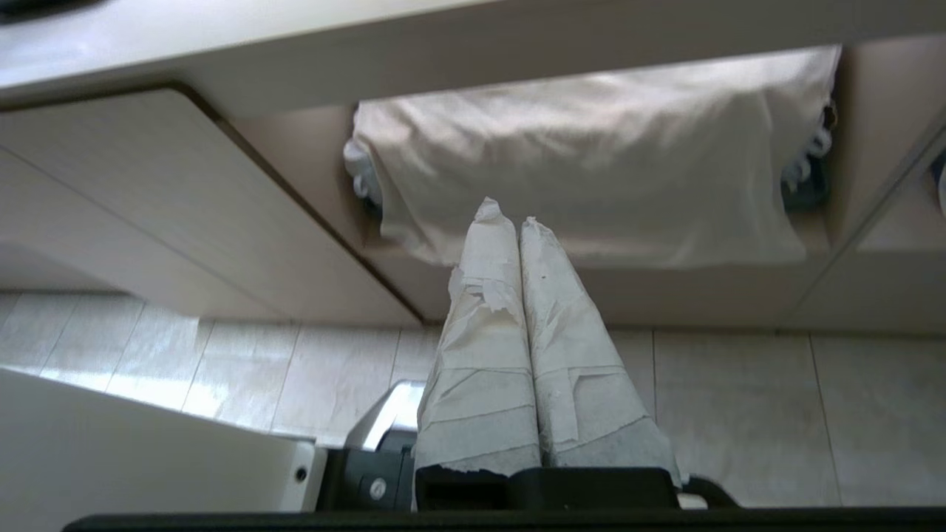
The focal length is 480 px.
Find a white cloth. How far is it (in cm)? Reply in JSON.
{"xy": [638, 154], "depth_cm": 72.1}
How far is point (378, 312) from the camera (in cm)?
122.2
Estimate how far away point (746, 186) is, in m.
0.700
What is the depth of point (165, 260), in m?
1.081
